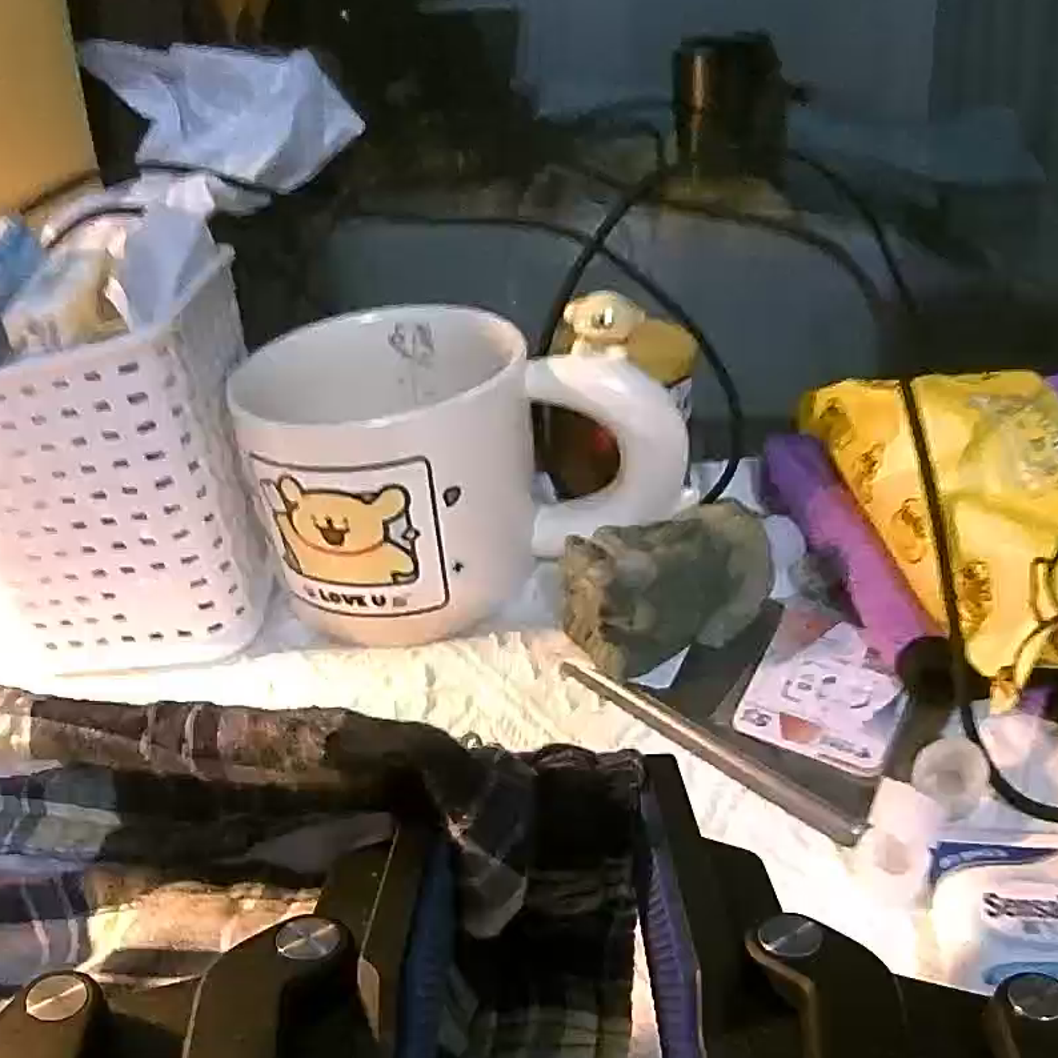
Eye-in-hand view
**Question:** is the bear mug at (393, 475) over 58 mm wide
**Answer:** Yes

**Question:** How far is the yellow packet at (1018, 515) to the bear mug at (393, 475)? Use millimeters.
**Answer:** Around 171 mm, point to point.

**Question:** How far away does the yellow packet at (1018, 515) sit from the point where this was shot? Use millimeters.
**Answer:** Somewhere near 194 mm.

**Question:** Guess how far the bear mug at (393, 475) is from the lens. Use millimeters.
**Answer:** It's about 223 mm away.

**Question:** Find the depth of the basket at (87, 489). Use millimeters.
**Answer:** 211 mm or so.

